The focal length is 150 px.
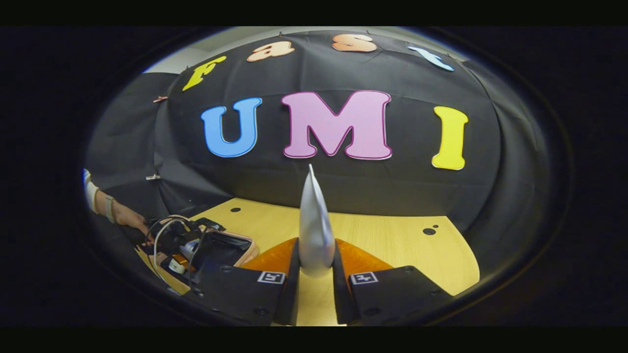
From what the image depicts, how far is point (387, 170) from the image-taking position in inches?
18.56

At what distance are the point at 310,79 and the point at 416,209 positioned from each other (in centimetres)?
71.3

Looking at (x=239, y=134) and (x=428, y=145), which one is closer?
(x=428, y=145)

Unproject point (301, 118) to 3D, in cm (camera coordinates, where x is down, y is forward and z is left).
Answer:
(-26.6, 44.6, 4.2)

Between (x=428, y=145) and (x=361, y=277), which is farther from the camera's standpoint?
(x=428, y=145)

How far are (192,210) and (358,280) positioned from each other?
0.846m

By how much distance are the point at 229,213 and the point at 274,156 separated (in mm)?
369

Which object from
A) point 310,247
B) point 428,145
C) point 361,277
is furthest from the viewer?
point 428,145

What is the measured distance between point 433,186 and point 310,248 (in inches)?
23.33

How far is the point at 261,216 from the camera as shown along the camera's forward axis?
599mm

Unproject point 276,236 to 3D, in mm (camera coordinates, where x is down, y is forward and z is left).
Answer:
(187, 472, 129)

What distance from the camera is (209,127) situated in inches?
19.75

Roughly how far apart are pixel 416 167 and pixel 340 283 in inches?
20.84

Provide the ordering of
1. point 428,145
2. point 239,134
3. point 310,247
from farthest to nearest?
point 239,134 → point 428,145 → point 310,247

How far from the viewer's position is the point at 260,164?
1.881ft

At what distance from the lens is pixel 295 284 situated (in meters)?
0.069

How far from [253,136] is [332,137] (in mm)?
302

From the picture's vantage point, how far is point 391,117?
0.377 m

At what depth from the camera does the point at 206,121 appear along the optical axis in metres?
0.485

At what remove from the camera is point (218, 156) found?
56.9 cm

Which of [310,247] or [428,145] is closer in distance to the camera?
[310,247]

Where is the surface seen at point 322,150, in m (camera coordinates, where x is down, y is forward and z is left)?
(-0.145, 0.492, -0.026)

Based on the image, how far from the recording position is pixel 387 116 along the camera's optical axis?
0.379 meters
